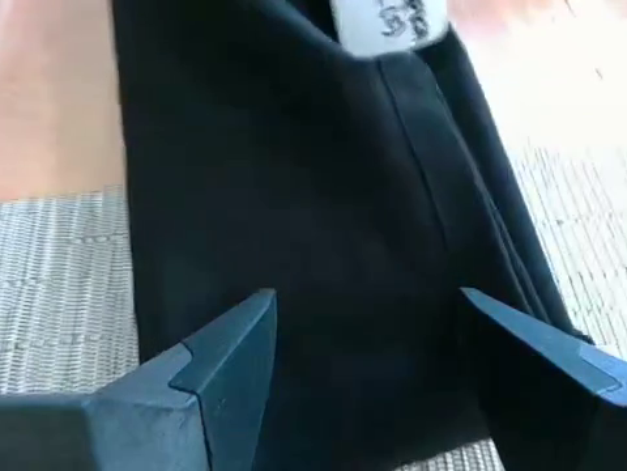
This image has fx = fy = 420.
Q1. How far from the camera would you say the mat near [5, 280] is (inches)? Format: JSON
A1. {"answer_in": 5.5}

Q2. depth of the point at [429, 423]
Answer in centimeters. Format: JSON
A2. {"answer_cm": 11.1}

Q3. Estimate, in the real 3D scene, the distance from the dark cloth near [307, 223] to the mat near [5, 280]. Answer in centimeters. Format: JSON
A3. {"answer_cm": 9.9}

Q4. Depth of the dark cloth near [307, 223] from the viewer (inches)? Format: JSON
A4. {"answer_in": 5.1}

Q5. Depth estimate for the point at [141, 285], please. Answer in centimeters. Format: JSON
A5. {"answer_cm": 13.0}

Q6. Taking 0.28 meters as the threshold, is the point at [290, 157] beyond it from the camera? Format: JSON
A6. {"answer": false}

